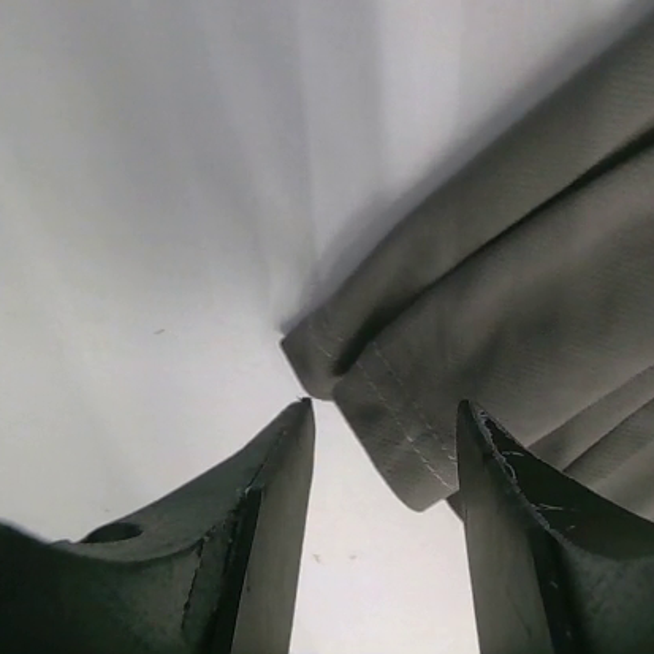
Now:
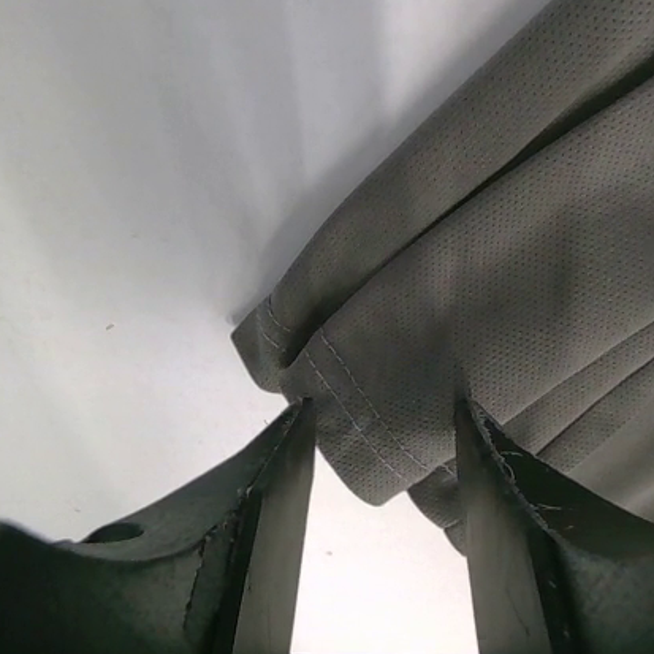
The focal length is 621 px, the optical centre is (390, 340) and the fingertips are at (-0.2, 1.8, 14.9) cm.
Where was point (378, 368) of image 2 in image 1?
[429, 380]
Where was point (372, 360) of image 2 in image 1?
[424, 372]
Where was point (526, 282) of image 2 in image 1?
[575, 302]
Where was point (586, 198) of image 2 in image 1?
[636, 224]
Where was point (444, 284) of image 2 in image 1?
[495, 301]
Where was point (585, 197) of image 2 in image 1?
[635, 222]
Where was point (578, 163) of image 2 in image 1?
[631, 192]
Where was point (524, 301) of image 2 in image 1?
[572, 319]
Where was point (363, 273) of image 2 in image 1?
[418, 288]
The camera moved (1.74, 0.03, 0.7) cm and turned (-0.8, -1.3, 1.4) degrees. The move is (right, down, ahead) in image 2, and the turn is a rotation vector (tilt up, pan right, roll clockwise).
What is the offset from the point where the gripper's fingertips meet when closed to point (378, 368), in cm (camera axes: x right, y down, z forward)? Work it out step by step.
Same point in image 1: (429, 380)
Lens distortion: small
With the camera's turn undone = (429, 380) rotated by (0.8, 1.3, -1.4) degrees = (444, 370)
Disparity in x = 444 - 378 = 66 px
Pixels from centre = 444 - 390 = 54 px
Depth = (focal length * move right - pixels from centre * move ahead) / disparity = (621 * 1.74 - 54 * 0.7) / 66 = (1080.54 - 37.8) / 66 = 1042.74 / 66 = 15.8 cm
Right of the camera = (x - centre x) * depth / focal length = (378 - 390) * 15.8 / 621 = -0.3 cm
Down from the camera = (y - centre y) * depth / focal length = (368 - 340) * 15.8 / 621 = 0.7 cm
From the fingertips = (right, down, depth) - fingertips = (-0.3, 0.7, 15.8) - (-0.2, 1.8, 14.9) = (-0.1, -1.1, 0.9) cm
Would closing now pinch that exact spot? maybe
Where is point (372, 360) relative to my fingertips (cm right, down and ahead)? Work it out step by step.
Same point in image 1: (424, 372)
Lens distortion: small
With the camera's turn undone = (424, 372) rotated by (0.8, 1.3, -1.4) degrees = (439, 362)
Disparity in x = 439 - 372 = 67 px
Pixels from centre = 439 - 390 = 49 px
Depth = (focal length * move right - pixels from centre * move ahead) / disparity = (621 * 1.74 - 49 * 0.7) / 67 = (1080.54 - 34.3) / 67 = 1046.24 / 67 = 15.6 cm
Right of the camera = (x - centre x) * depth / focal length = (372 - 390) * 15.6 / 621 = -0.5 cm
Down from the camera = (y - centre y) * depth / focal length = (360 - 340) * 15.6 / 621 = 0.5 cm
From the fingertips = (right, down, depth) - fingertips = (-0.5, 0.5, 15.6) - (-0.2, 1.8, 14.9) = (-0.3, -1.3, 0.7) cm
Would closing now pinch that exact spot? maybe
